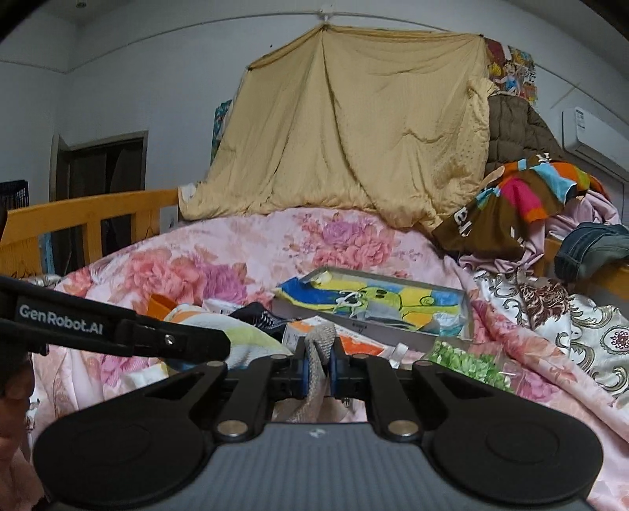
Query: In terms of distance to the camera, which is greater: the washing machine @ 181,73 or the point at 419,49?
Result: No washing machine in this image
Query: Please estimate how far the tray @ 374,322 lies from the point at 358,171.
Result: Approx. 786 millimetres
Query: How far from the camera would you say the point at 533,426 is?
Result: Approx. 43 millimetres
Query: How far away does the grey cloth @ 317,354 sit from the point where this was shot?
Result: Approx. 120 millimetres
